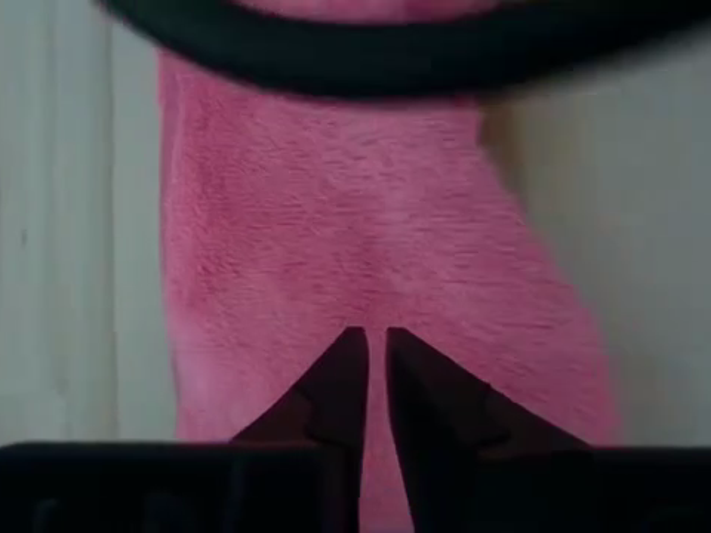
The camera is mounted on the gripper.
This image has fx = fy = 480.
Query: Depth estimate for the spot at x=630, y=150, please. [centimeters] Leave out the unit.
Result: 12.8
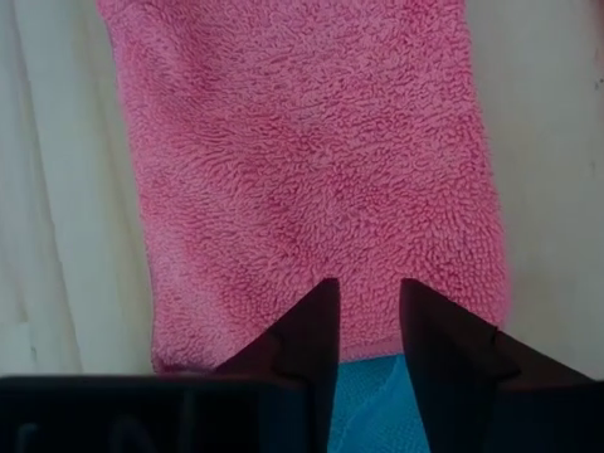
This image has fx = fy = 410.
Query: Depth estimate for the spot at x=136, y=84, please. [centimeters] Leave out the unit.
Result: 15.6
